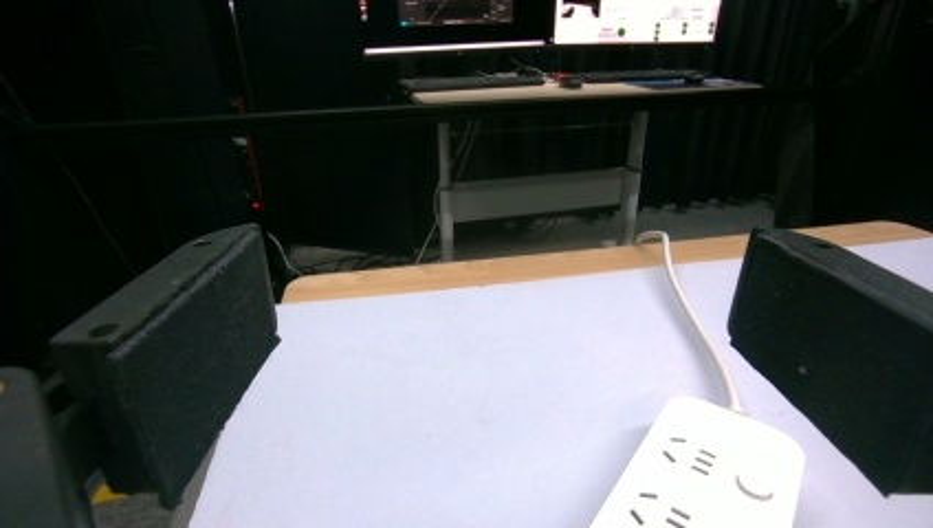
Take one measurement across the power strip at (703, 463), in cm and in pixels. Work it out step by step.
True size: about 8.4 cm
Endpoints: (630, 463), (804, 463)
Apparent size = 804 - 630 = 174 px
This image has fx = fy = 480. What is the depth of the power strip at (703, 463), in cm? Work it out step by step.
Depth = focal length * true size / apparent size = 480 * 8.4 / 174 = 23.2 cm
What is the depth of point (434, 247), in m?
2.244
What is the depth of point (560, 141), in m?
2.324
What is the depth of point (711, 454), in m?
0.237
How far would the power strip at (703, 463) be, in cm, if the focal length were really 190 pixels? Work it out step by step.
Depth = focal length * true size / apparent size = 190 * 8.4 / 174 = 9.2 cm
